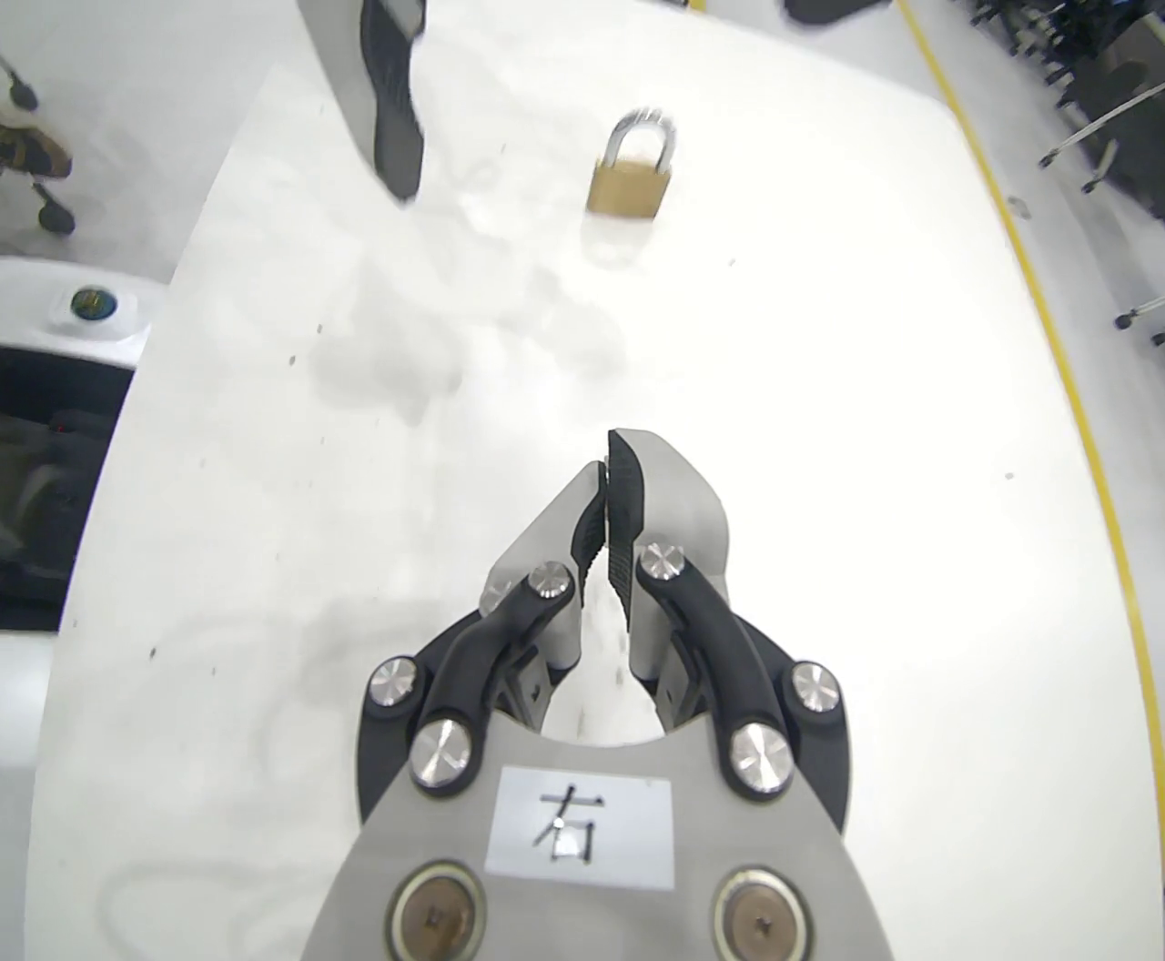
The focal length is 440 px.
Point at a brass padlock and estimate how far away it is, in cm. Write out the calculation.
Location: (624, 188)
Endpoints: (603, 155), (670, 172)
Span in pixels = sqrt((670 - 603)**2 + (172 - 155)**2) = 69 px
True span ~ 4.0 cm
Depth = focal length * true span / span in pixels = 440 * 4.0 / 69 = 25.5 cm
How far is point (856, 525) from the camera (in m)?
0.242
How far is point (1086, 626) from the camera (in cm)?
25.9
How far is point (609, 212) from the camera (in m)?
0.268
